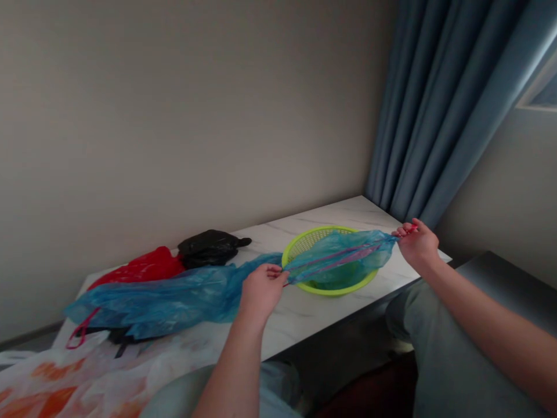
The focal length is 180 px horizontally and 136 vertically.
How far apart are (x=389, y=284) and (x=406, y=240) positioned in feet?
1.028

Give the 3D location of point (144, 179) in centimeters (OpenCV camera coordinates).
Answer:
(-51.4, -15.1, 97.1)

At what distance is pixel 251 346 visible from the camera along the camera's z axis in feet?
0.909

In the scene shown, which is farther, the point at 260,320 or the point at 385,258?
the point at 385,258

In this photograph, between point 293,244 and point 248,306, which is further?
point 293,244

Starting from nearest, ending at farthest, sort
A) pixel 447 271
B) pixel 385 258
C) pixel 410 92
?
1. pixel 447 271
2. pixel 385 258
3. pixel 410 92

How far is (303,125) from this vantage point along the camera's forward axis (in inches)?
29.45

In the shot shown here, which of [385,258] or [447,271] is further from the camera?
[385,258]

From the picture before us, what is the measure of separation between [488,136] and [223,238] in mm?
904

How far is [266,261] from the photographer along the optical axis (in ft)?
2.294

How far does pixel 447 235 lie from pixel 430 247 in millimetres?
465

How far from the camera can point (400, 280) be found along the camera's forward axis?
0.515 meters

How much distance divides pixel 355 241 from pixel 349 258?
3.49 inches

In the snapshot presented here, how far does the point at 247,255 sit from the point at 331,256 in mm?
463

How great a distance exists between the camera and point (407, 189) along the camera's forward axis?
0.629 m

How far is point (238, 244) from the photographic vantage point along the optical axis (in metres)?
0.765

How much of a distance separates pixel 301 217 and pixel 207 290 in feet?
1.606

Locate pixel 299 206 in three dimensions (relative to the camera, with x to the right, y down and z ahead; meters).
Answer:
(0.102, -0.013, 0.844)

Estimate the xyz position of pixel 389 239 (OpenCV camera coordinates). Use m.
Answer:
(0.245, 0.093, 0.356)

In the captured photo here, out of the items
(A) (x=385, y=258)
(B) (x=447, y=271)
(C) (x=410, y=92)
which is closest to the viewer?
(B) (x=447, y=271)

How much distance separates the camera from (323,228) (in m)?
0.532

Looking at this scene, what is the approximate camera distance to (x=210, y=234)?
30.88 inches

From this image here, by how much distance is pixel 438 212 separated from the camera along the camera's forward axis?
54.9 cm
